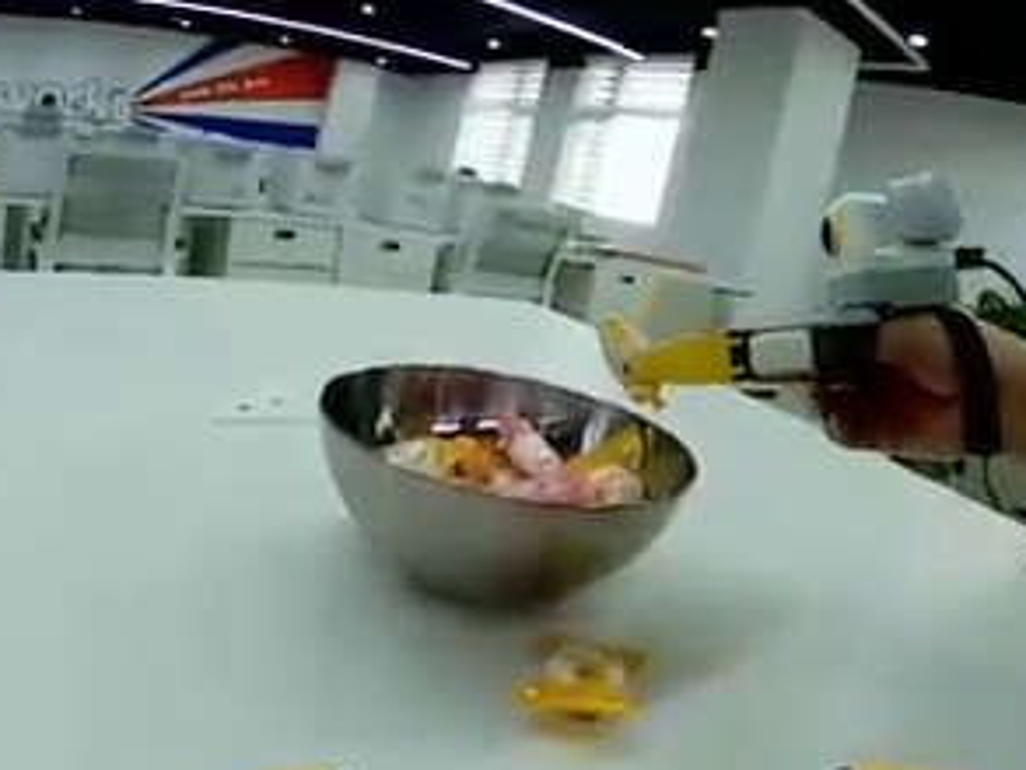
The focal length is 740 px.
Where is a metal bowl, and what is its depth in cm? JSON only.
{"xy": [484, 551], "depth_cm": 31.2}
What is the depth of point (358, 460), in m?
0.310
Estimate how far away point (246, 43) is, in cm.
565.0
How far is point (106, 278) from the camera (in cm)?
87.8
